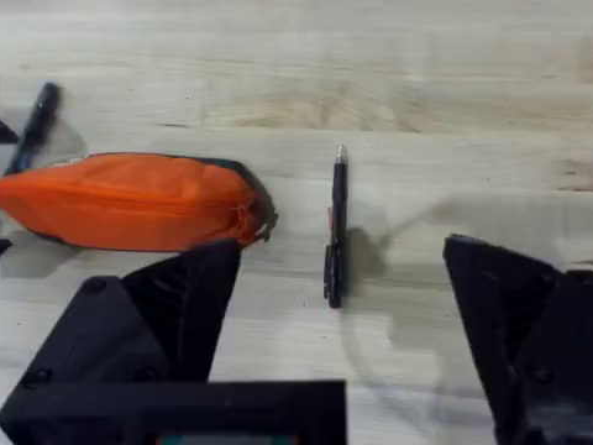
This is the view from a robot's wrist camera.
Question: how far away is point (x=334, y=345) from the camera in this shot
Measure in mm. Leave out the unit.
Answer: 402

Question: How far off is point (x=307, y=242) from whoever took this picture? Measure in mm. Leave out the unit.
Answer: 411

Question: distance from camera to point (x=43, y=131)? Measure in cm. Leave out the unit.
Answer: 48

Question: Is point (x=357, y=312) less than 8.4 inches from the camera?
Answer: no

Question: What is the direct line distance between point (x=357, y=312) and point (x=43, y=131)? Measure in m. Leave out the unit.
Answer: 0.36

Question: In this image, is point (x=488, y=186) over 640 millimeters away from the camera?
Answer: no

